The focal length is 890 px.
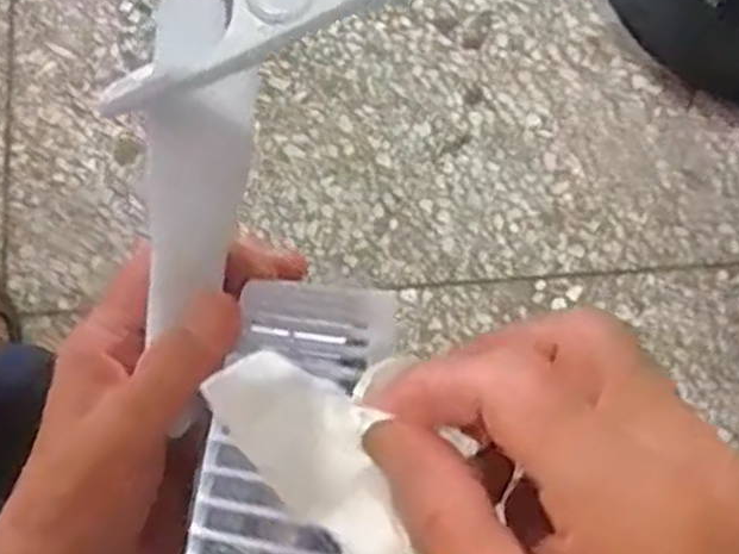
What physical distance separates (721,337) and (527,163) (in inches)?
9.98

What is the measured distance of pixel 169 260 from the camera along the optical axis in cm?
29.0

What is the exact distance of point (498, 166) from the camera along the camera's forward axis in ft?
3.185

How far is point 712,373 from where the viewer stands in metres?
0.900

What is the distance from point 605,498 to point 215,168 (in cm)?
15.2

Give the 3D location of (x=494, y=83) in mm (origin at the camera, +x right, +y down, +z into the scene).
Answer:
(134, -211, 1009)

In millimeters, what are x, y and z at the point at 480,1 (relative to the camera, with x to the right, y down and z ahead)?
(123, -313, 1046)

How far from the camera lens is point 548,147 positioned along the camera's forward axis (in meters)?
0.980

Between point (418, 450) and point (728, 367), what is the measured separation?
0.741 meters

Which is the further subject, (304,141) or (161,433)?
(304,141)

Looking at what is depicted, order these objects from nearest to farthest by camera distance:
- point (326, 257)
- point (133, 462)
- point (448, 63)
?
point (133, 462)
point (326, 257)
point (448, 63)

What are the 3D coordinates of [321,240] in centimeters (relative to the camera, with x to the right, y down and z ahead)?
(-5.0, -3.8, 92.2)

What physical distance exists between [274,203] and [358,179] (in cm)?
9.4

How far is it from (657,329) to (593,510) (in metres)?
0.740

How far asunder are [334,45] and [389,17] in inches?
2.88

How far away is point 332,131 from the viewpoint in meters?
0.983

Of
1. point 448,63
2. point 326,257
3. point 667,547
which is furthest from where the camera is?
point 448,63

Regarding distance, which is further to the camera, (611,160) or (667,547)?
(611,160)

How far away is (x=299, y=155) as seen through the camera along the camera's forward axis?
0.968 metres

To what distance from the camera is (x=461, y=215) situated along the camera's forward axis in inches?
37.24

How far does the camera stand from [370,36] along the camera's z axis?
101.9 centimetres

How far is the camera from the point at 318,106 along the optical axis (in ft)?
3.252
